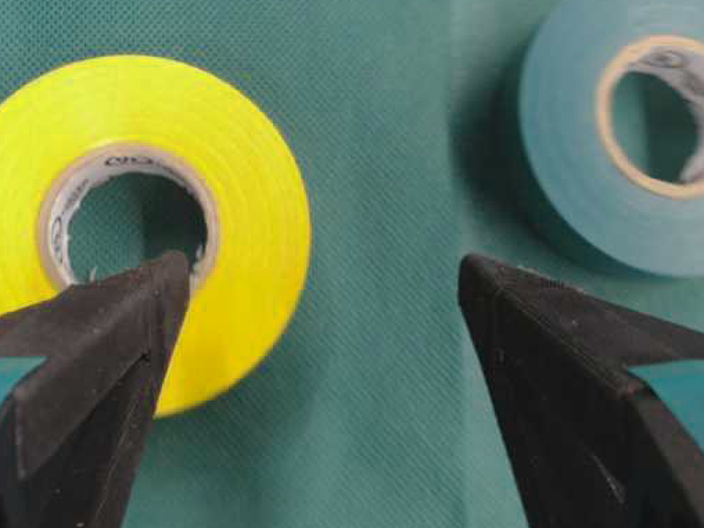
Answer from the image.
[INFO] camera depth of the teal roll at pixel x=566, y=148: 19.2 centimetres
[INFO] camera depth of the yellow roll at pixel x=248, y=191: 18.1 centimetres
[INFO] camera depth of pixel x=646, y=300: 21.1 centimetres
